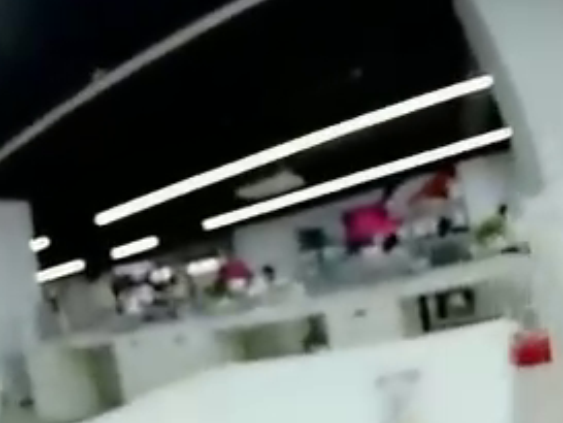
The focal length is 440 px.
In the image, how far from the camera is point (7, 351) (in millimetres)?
3669

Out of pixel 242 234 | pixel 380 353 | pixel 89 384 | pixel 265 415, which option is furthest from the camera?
pixel 242 234

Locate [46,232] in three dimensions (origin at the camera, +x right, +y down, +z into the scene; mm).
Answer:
(-2717, 214, 4578)

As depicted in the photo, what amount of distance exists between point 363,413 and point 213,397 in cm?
34.3

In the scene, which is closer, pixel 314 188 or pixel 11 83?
pixel 11 83

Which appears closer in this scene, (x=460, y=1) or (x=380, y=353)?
(x=380, y=353)

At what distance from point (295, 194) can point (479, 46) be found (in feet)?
10.257

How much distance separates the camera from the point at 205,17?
2.680m

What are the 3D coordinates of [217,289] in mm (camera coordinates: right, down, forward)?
(-701, 869, 4796)

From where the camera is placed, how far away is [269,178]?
547.2 cm

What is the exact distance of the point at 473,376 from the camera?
21.18 inches

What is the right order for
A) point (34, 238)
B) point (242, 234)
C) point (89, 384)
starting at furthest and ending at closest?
point (242, 234), point (34, 238), point (89, 384)

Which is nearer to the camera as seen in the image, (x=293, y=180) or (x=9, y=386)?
(x=9, y=386)

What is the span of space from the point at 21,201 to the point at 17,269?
867 millimetres

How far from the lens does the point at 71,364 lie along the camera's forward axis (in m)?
3.168

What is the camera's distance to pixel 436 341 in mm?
817

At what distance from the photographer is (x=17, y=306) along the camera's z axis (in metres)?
3.958

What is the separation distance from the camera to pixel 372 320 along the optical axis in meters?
2.241

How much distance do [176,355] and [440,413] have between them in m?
2.525

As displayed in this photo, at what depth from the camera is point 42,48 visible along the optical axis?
2670 millimetres

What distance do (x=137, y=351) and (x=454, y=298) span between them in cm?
340.7

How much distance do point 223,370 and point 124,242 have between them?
4.321m

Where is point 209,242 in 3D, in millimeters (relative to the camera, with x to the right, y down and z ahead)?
(-860, 368, 5173)
